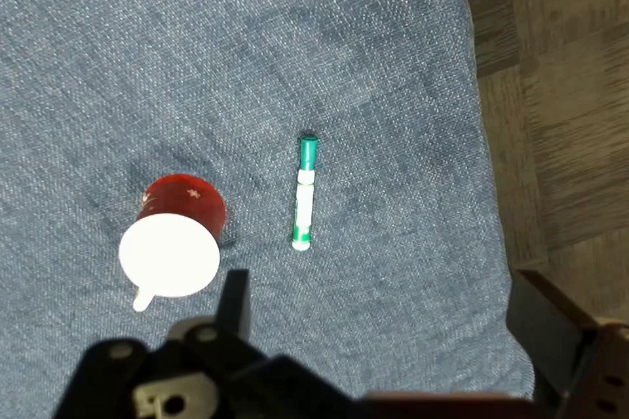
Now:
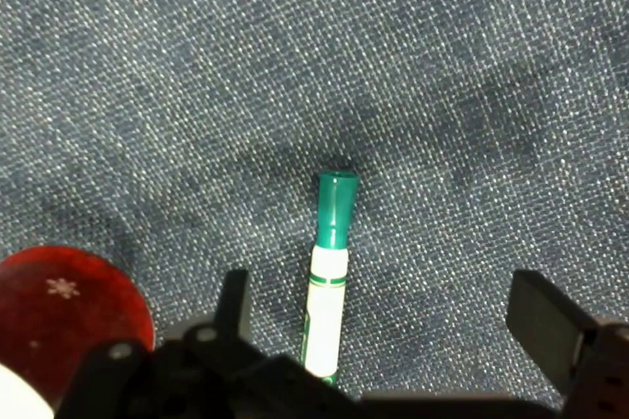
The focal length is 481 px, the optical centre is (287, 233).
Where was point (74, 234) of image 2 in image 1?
[188, 168]
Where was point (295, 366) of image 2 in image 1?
on the gripper
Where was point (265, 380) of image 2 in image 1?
on the gripper
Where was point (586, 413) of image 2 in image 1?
on the gripper
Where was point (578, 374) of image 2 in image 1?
on the gripper
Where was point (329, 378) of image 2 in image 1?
[307, 228]
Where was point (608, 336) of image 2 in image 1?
on the gripper
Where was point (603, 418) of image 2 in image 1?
on the gripper
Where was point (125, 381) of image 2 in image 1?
on the gripper
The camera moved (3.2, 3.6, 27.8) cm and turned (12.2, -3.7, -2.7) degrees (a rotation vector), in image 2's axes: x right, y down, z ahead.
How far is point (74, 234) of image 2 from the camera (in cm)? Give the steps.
Same point in image 1: (188, 168)
Lens distortion: small
Without the rotation = (188, 168) rotated by (-12.2, 3.7, 2.7) degrees = (221, 267)
Disparity in x = 221 - 74 = 147 px
Pixels from centre = 221 - 287 = -66 px
Depth = (focal length × move right - pixels from centre × move ahead) / disparity = (481 × 3.2 - (-66) × 27.8) / 147 = (1539.2 - (-1834.8)) / 147 = 3374 / 147 = 23.0 cm
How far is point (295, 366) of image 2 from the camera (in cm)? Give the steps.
Same point in image 1: it moves with the camera, so can't triangulate
Depth by eye ≈ 9.6 cm
